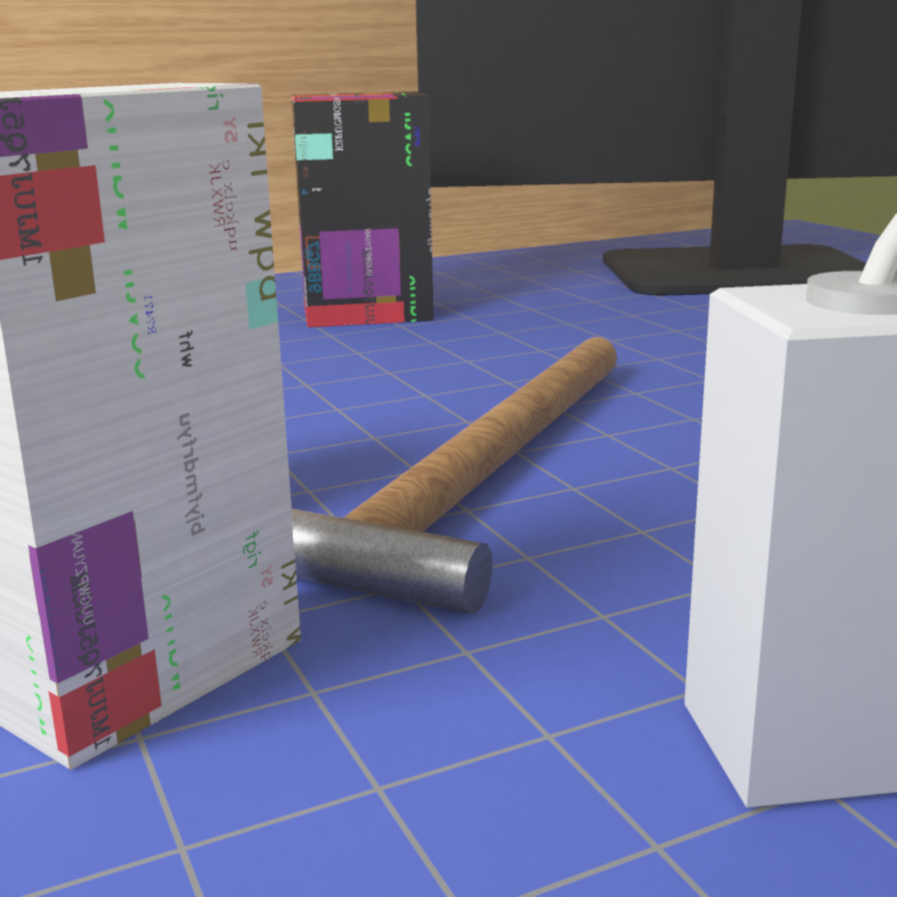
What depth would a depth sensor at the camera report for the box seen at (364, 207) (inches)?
32.0
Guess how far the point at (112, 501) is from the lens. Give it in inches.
12.6
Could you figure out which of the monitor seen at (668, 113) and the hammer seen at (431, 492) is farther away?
monitor
